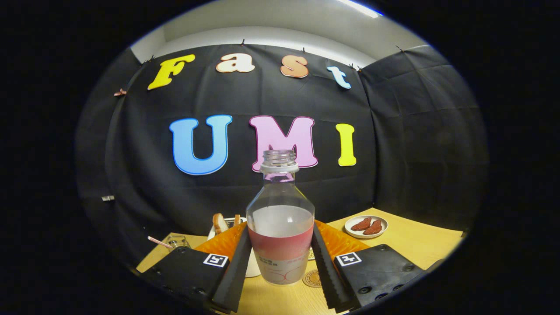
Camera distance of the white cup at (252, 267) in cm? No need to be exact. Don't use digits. twenty-seven centimetres
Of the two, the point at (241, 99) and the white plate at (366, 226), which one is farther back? the point at (241, 99)
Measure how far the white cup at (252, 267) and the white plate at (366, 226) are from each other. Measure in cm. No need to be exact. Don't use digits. fifty centimetres
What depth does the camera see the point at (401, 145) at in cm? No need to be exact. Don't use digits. eighty-two centimetres
